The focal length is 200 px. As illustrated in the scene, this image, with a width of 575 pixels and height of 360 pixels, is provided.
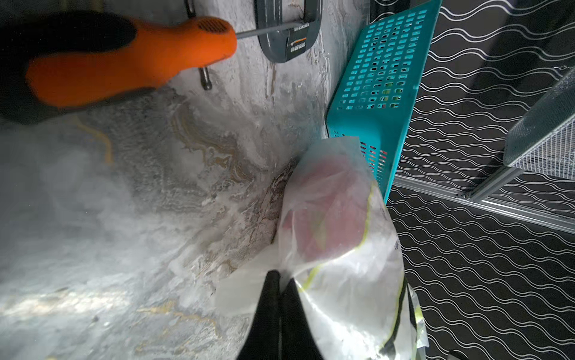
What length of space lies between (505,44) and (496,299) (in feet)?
2.422

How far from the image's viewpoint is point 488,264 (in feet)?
2.337

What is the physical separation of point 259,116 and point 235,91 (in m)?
0.033

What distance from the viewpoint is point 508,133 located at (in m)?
0.462

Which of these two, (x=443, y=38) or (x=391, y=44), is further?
(x=443, y=38)

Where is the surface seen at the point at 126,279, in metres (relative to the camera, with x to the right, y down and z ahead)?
(-0.080, 0.052, 0.102)

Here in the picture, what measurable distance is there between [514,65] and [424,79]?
0.489 ft

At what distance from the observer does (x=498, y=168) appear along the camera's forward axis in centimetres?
64.3

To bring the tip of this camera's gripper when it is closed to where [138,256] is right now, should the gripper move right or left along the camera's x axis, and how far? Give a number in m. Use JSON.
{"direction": "left", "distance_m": 0.076}

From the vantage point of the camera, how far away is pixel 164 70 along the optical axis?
2.98 inches

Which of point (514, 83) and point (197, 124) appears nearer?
point (197, 124)

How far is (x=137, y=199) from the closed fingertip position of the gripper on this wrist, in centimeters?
8.0

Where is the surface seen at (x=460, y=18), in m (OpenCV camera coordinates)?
(0.327, -0.261, 0.369)

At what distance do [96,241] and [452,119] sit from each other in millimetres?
748

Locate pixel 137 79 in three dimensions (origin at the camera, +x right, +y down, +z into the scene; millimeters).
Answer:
(-49, -29, 68)

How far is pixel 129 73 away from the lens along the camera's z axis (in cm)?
6.5

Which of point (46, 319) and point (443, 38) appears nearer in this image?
point (46, 319)

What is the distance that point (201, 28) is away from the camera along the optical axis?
0.085 meters

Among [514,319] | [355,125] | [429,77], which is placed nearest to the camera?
[355,125]

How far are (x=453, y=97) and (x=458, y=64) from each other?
95 mm

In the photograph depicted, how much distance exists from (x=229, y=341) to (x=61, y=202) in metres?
0.203

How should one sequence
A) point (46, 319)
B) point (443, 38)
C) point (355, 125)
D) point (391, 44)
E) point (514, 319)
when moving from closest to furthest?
point (46, 319) → point (355, 125) → point (391, 44) → point (443, 38) → point (514, 319)

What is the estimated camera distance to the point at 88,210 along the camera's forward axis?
0.083m

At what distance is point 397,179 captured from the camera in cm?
93.7

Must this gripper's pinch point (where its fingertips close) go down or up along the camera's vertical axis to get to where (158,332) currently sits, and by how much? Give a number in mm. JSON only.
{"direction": "down", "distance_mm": 46}

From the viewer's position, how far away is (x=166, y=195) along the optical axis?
110 millimetres

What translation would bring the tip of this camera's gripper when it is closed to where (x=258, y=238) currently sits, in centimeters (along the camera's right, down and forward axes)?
(-2.6, 1.5, 11.3)
